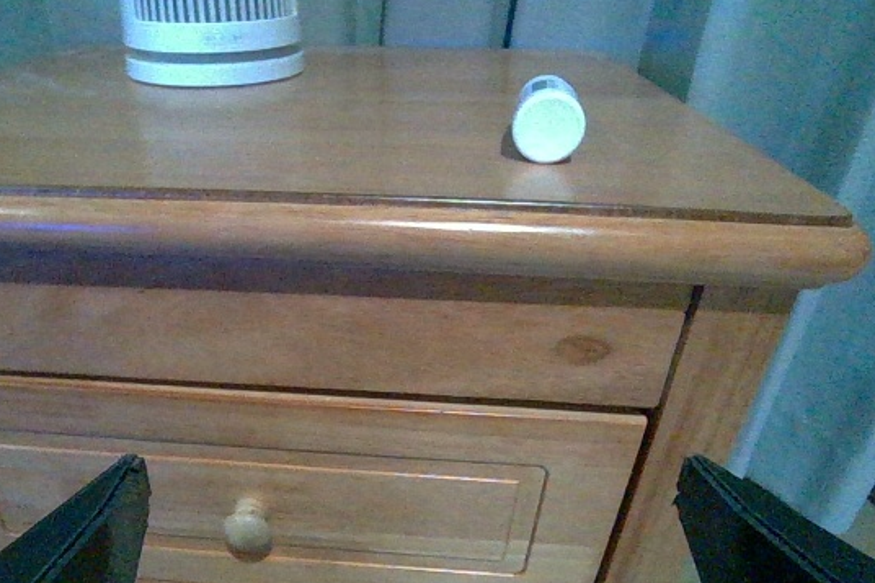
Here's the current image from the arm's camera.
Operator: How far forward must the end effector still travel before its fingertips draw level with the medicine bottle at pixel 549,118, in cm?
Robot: 20.3 centimetres in the pointing direction.
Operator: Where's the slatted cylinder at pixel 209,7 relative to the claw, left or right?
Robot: Left, that's it.
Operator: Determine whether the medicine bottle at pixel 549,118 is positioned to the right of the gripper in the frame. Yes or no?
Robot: Yes.
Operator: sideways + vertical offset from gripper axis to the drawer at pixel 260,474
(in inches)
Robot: It's 2.2 inches to the left and 5.9 inches down.
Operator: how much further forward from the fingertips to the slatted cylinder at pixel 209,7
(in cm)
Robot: About 38.6 centimetres.
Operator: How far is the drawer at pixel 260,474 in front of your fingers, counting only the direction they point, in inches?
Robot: That'd be 6.5 inches.
